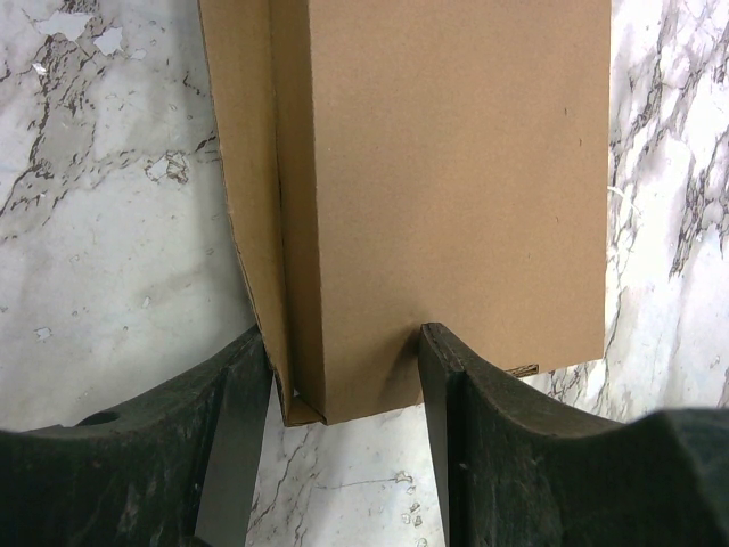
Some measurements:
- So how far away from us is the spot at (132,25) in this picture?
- ~13 cm
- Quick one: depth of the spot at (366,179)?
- ~14 cm
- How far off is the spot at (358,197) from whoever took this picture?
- ~13 cm
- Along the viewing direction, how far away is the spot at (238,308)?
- ~15 cm
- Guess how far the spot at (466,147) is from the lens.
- ~15 cm
